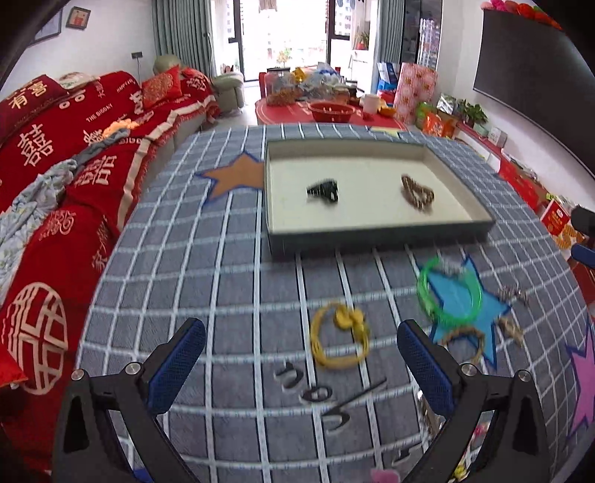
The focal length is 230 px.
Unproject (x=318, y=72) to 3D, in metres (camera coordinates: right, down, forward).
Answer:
(0.111, -1.125, 1.091)

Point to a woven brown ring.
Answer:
(465,342)

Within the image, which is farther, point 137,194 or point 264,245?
point 137,194

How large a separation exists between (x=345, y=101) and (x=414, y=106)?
1690 millimetres

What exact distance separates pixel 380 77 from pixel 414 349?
11.572ft

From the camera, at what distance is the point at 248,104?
100.95 inches

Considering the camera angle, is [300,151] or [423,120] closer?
[300,151]

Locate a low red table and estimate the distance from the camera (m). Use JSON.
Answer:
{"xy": [282, 114], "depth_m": 0.891}

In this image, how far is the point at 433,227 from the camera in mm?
210

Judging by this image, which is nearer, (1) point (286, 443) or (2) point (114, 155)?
(1) point (286, 443)

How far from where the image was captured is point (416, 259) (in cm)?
22.1

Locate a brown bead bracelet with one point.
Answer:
(418, 194)

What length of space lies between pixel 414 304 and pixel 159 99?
88.78 inches

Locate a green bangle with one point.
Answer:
(448,293)

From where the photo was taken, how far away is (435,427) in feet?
0.377

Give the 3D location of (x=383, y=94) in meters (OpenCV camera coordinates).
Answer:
(1.003, -1.910, 2.129)

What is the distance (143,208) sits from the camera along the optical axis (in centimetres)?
28.0

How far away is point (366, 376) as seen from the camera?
15.0 centimetres

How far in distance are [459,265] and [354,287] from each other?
0.135 metres

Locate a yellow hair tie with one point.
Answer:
(340,340)

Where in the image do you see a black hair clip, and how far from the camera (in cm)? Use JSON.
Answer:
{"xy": [324, 191], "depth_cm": 26.5}

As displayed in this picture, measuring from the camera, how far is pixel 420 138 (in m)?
0.460

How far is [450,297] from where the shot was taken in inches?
7.50
